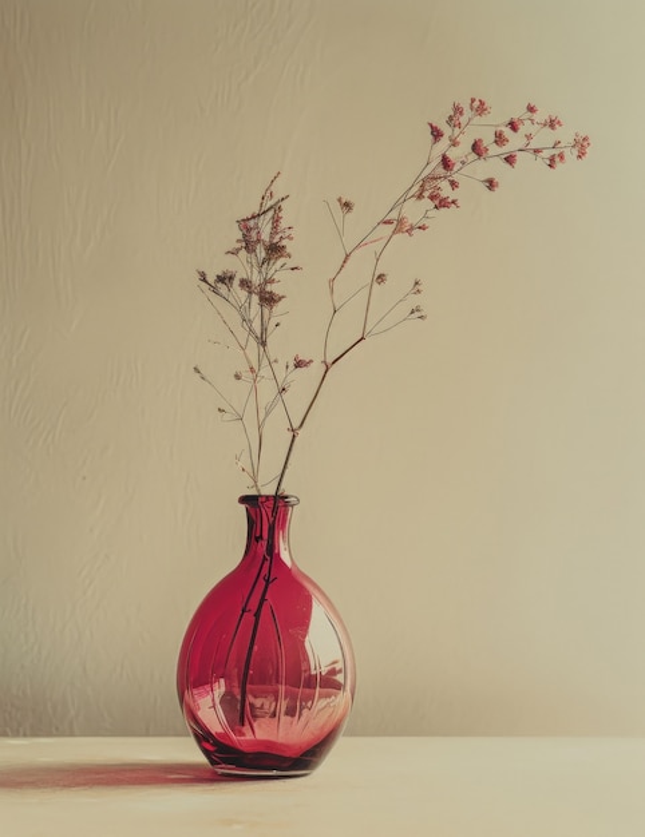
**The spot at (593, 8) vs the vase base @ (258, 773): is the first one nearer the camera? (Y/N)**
N

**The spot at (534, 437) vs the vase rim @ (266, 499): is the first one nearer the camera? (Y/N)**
N

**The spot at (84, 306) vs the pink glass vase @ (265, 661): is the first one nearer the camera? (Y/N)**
N

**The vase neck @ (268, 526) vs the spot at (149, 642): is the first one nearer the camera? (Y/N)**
Y

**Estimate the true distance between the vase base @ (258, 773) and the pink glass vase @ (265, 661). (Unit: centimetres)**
6.9 centimetres

